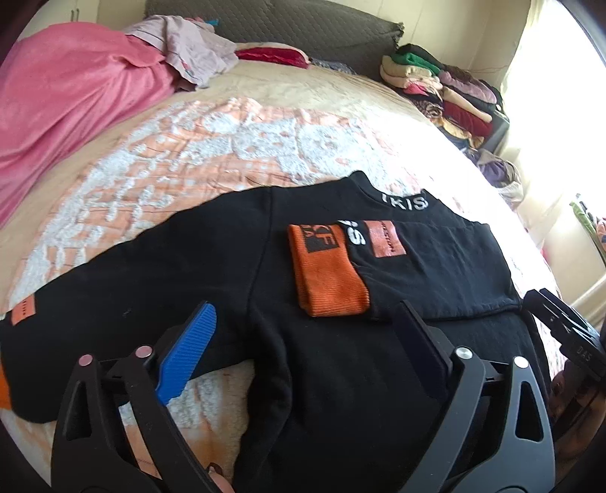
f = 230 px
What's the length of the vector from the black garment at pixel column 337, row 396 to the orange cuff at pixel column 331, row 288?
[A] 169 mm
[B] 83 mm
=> [B] 83 mm
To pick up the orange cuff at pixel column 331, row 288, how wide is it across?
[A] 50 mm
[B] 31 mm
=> [A] 50 mm
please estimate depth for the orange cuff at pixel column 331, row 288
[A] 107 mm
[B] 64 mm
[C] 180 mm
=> [C] 180 mm
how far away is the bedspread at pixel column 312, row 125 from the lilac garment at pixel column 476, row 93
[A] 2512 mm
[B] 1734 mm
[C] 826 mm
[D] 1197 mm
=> [B] 1734 mm
